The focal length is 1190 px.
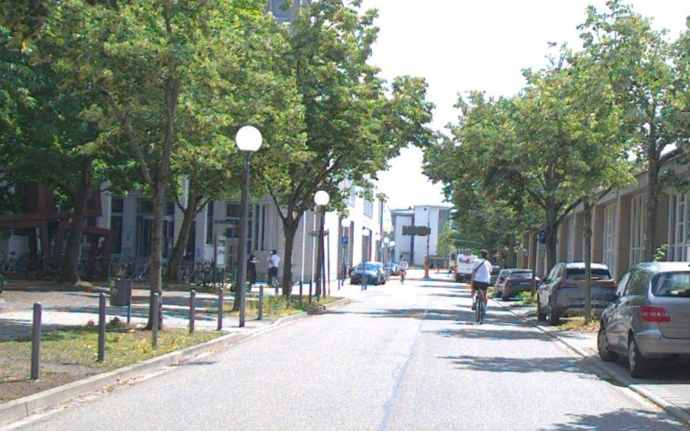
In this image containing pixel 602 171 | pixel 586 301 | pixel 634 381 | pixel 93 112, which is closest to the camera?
pixel 634 381

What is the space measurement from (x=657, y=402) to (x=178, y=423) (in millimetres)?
5817

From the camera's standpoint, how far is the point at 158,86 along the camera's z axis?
2132 cm

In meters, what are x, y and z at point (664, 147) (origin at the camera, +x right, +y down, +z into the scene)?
(5.84, -1.20, 21.46)

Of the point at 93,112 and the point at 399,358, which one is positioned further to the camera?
the point at 93,112

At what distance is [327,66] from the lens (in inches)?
1454

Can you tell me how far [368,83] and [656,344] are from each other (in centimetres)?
2570

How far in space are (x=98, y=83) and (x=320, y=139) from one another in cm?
1674

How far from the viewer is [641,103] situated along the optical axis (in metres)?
22.4

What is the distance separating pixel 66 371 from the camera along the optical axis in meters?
14.2

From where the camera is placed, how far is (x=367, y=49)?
4019cm

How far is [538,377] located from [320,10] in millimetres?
25022

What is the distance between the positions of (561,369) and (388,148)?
82.2ft

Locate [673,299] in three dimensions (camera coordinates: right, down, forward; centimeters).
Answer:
(461, 113, 1641)

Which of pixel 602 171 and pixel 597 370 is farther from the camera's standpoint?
pixel 602 171

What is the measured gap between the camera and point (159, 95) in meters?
21.4

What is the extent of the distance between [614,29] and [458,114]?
16.9m

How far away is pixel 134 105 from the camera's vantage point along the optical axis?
23455mm

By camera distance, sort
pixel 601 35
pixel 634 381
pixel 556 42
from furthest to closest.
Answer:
pixel 556 42 → pixel 601 35 → pixel 634 381

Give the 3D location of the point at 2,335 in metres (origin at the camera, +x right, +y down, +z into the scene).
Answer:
(-5.10, 1.73, 18.72)

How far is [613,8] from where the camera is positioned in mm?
21061

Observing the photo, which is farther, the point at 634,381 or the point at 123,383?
the point at 634,381

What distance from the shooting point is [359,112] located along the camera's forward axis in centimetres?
3721
